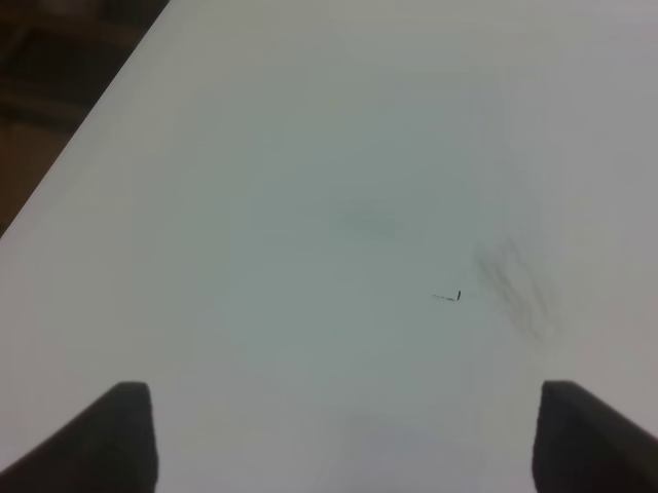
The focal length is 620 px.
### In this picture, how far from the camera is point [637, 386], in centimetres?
39.2 cm

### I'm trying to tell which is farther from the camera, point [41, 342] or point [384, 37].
Point [384, 37]

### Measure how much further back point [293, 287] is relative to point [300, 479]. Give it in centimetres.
6.6 cm

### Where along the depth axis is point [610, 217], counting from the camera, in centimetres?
45.8 cm

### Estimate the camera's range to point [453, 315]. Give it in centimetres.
41.9 cm

